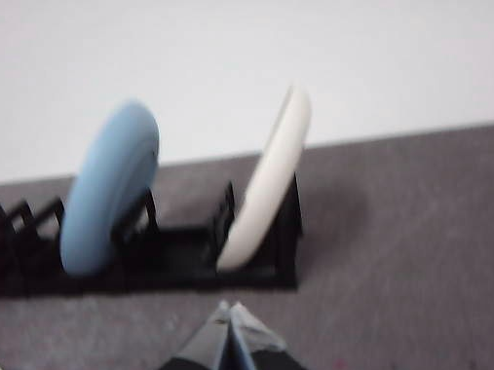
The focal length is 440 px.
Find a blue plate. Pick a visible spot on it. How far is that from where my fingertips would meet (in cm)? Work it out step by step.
Where the fingertips would meet: at (230, 316), depth ≈ 13.4 cm
Blue plate: at (120, 166), depth ≈ 39.4 cm
Forward = object depth − fingertip depth = 39.4 − 13.4 = 26.0 cm
Right of the fingertips ≈ -9.9 cm
Down from the fingertips ≈ -8.5 cm
Straight-line distance = √(forward² + right² + down²) = √(26.0² + (-9.9)² + (-8.5)²) = 29.1 cm
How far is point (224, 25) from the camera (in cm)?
70.9
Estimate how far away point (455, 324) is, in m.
0.349
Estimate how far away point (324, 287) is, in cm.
42.3
